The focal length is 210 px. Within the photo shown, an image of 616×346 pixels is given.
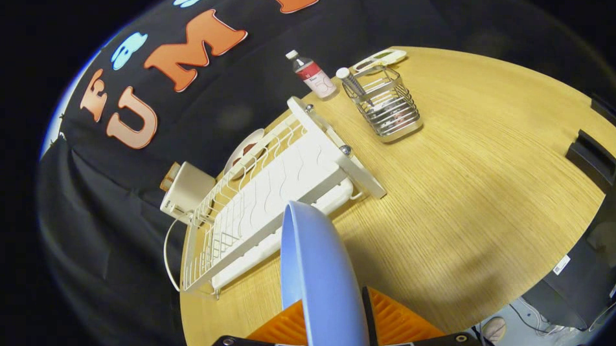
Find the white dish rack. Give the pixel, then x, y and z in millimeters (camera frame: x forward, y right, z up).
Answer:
(272, 189), at (390, -67, -33)

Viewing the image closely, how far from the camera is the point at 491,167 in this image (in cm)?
14.5

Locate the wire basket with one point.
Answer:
[385,102]

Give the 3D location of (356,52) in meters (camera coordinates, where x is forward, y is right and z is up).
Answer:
(0.678, 0.155, 0.547)

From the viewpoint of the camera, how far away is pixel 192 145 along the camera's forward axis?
2.658 feet

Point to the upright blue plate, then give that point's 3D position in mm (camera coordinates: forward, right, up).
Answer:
(320, 286), at (80, 4, -57)

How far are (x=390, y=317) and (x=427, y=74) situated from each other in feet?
1.518

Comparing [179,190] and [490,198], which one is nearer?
[490,198]

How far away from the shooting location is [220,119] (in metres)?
0.774

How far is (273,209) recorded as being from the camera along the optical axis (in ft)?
1.126

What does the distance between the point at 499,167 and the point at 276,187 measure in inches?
13.44

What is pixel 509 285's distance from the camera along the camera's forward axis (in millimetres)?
75

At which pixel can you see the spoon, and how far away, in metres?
(353,85), 0.199 metres

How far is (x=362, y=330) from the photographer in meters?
0.064

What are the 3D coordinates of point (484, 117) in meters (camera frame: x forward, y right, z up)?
(0.184, 0.206, 0.091)

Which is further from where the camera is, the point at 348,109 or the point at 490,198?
the point at 348,109

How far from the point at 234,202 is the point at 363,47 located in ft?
2.496

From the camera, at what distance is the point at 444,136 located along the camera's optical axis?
21.0 centimetres

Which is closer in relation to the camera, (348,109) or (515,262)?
(515,262)

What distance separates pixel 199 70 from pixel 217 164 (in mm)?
479

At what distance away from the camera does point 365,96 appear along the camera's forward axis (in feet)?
0.706
